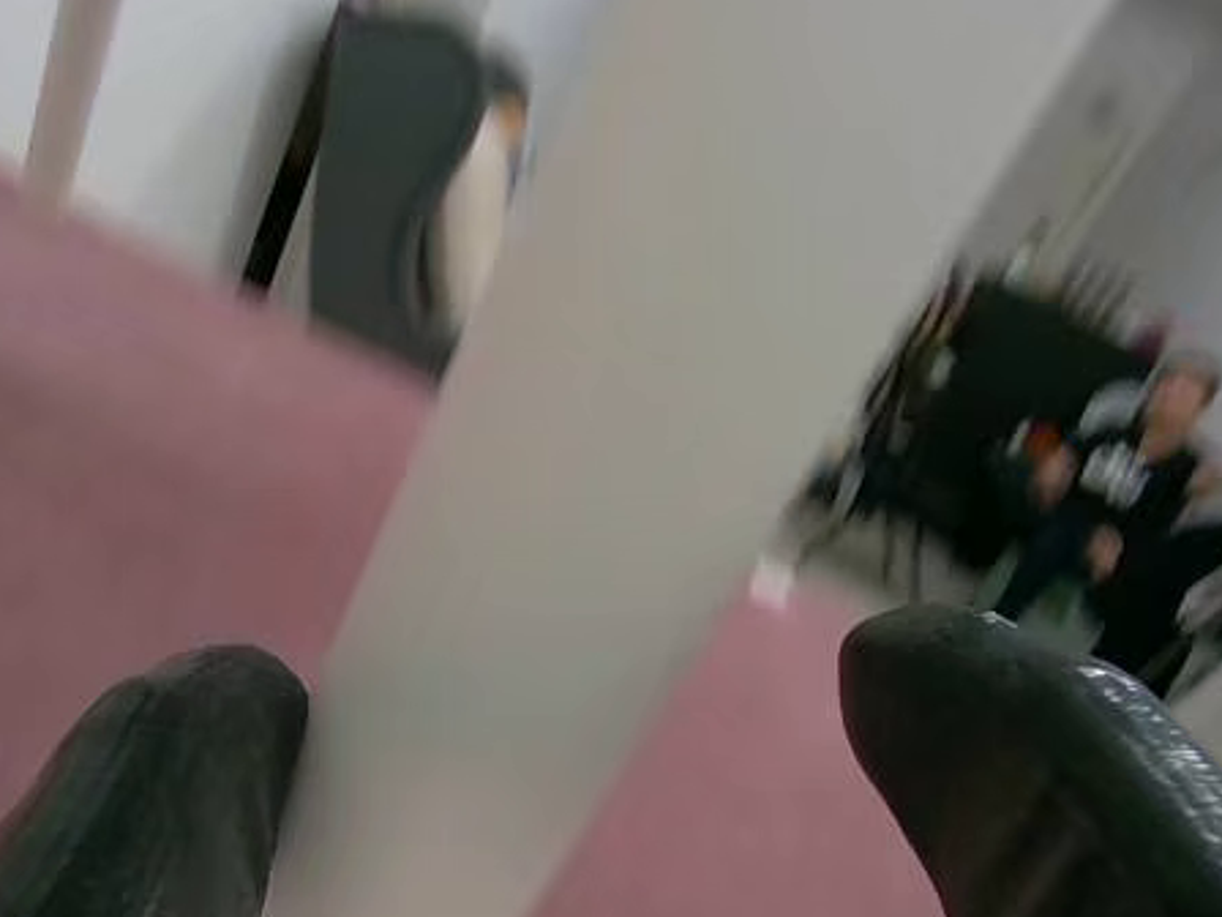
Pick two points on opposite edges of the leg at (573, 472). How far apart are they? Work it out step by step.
Real size ≈ 2.8 cm
Edges: (442, 390), (742, 579)
Apparent size = sqrt((742 - 442)^2 + (579 - 390)^2) = 355 px
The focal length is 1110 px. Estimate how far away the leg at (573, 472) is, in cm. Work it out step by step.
Distance = focal length * real size / apparent size = 1110 * 2.8 / 355 = 8.8 cm
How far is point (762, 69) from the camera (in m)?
0.074
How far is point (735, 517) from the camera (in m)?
0.085
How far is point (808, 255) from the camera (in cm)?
8.0
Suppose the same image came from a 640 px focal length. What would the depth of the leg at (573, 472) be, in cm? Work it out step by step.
Distance = focal length * real size / apparent size = 640 * 2.8 / 355 = 5.0 cm
